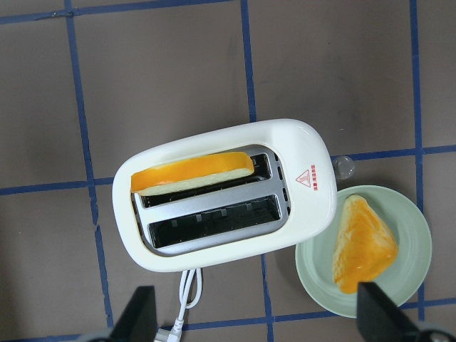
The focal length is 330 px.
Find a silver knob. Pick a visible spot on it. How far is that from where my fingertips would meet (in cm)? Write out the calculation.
Where the fingertips would meet: at (254, 292), depth: about 16.0 cm
Silver knob: at (345, 165), depth: about 34.3 cm
Ahead = object depth - fingertip depth = 34.3 - 16.0 = 18.3 cm
Right of the fingertips: about 10.7 cm
Down from the fingertips: about -6.3 cm
Total distance = sqrt(ahead^2 + right^2 + down^2) = sqrt(18.3^2 + 10.7^2 + (-6.3)^2) = 22.1 cm
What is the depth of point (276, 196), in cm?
32.4
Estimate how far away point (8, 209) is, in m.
0.483
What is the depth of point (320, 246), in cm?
49.4
